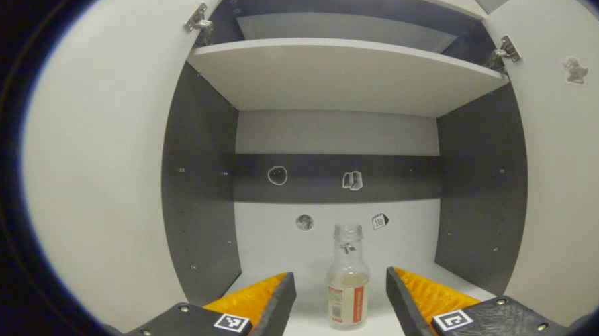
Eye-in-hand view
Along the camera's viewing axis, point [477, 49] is 24.6 cm out.
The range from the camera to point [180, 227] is 25.2 cm.
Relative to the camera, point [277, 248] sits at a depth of 46.4 cm.
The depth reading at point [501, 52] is 17.5 cm.
